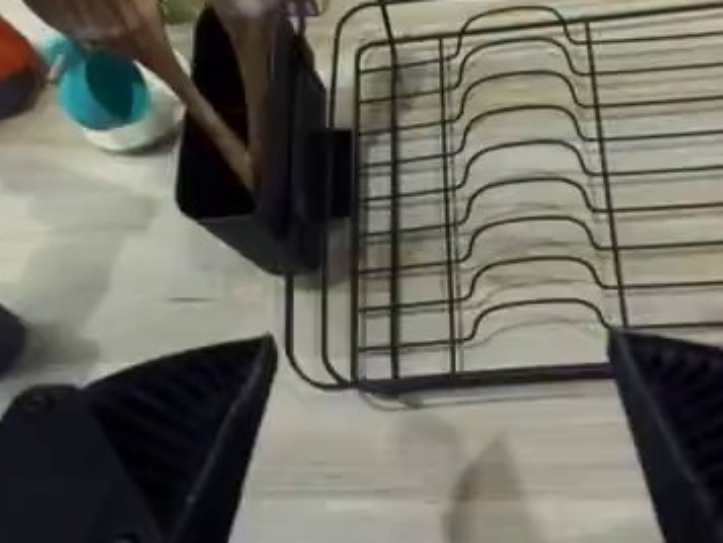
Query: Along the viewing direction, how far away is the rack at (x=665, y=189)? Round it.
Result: Estimated at 49 cm.
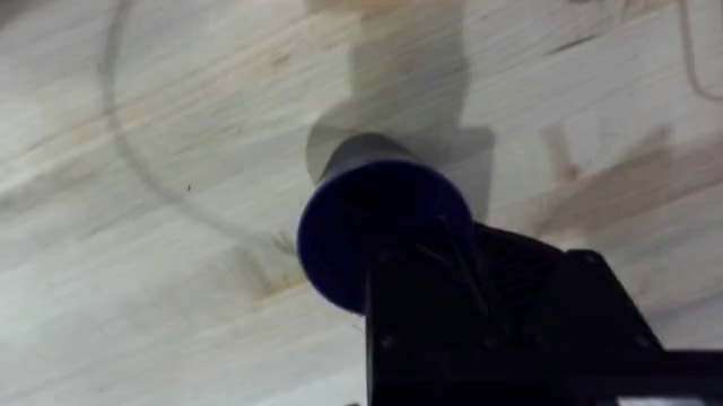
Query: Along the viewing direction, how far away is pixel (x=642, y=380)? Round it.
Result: Estimated at 10 cm.
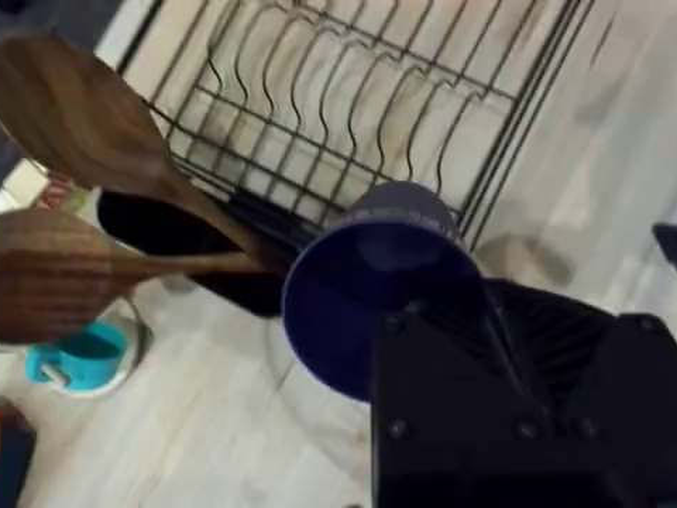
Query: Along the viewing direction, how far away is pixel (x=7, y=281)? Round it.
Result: Estimated at 27 cm.
